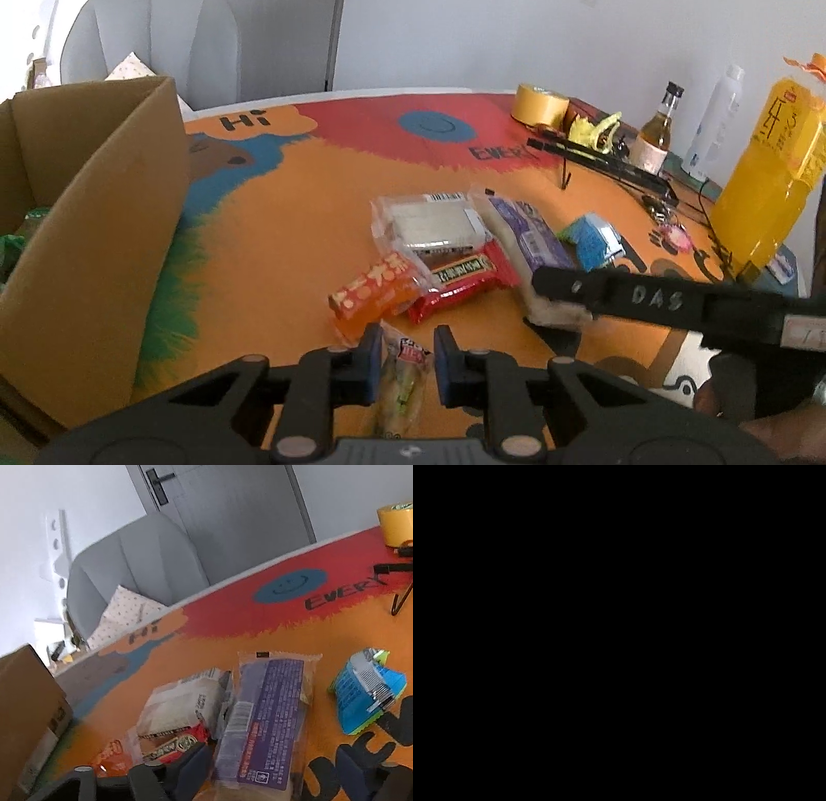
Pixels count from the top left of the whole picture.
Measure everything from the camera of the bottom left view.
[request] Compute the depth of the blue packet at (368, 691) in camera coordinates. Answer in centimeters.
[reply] 15.3 cm
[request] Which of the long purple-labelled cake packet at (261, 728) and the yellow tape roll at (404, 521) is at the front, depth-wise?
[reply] the long purple-labelled cake packet
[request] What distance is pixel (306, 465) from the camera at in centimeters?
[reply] 149.3 cm
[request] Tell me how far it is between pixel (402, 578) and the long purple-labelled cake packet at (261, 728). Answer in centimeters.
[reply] 24.1 cm
